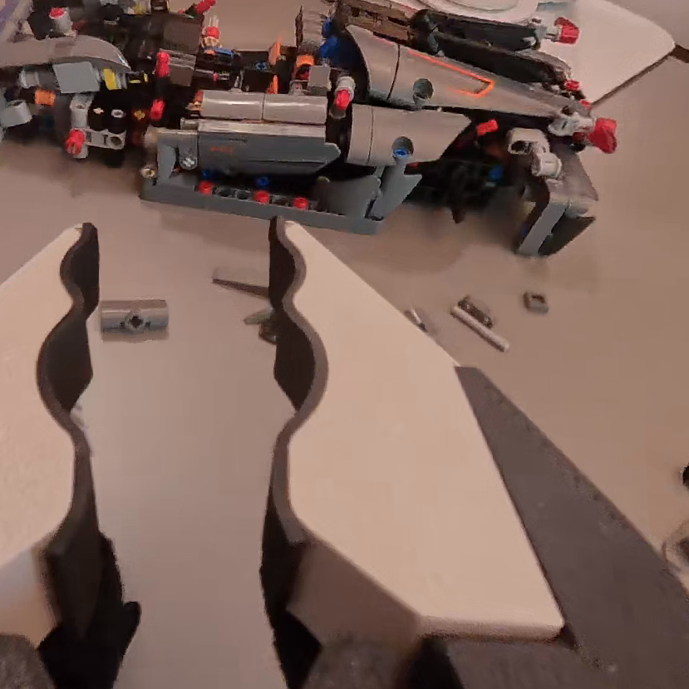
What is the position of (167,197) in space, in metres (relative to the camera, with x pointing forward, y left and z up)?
(0.266, 0.075, 0.062)

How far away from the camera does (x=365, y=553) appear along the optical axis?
2.86 inches

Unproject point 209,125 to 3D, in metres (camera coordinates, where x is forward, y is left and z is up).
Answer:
(0.244, 0.052, 0.084)

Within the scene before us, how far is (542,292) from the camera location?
0.297m

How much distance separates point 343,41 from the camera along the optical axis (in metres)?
0.271

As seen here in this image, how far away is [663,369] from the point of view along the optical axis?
28.8cm

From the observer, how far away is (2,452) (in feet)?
0.239

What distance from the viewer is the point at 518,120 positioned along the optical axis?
0.290 m

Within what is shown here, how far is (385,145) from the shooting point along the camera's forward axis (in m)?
0.260

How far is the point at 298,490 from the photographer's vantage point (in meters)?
0.078

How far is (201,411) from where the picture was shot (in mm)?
217
